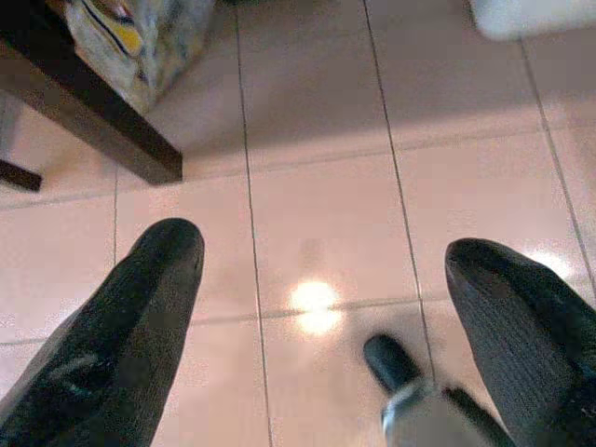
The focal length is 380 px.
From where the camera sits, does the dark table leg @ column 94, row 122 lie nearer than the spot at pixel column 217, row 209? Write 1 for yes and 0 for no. 1
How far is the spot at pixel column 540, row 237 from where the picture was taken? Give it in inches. Close to 25.9 in.
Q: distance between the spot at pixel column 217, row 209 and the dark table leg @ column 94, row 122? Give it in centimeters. Around 27.4 cm.
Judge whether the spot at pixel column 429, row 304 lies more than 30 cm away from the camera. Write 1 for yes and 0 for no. 1
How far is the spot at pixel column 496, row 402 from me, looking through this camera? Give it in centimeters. The camera is 8.0 cm from the spot at pixel column 496, row 402.
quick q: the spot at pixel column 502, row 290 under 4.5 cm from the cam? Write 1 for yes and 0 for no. 0
